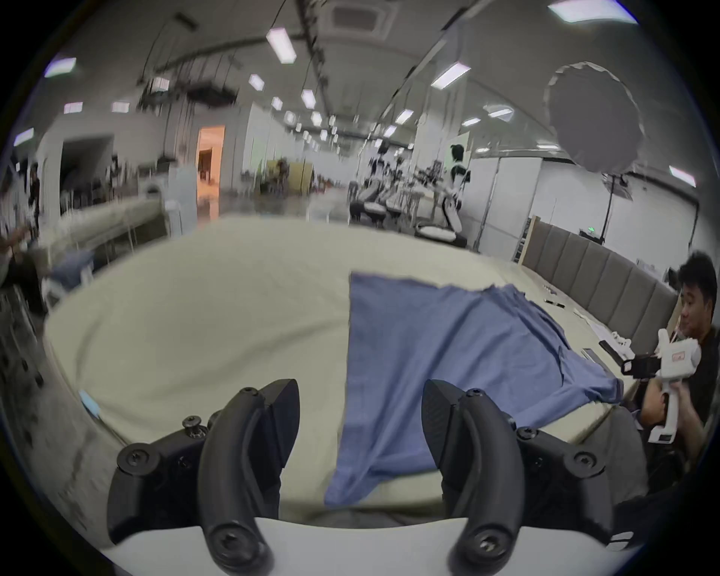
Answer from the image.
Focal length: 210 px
depth of the spot at pixel (473,201): 358.2 cm
3D distance between the spot at pixel (398,446) and the spot at pixel (380,300): 30.9 cm
depth reading for the spot at pixel (527,259): 119.3 cm
the spot at pixel (380,300) camera distance: 46.5 cm
the spot at pixel (546,267) z distance from camera: 100.2 cm
depth of the spot at pixel (398,446): 19.6 cm
the spot at pixel (250,227) depth (from camera): 87.6 cm
real distance the spot at pixel (250,227) to the spot at pixel (473,201): 408.6 cm
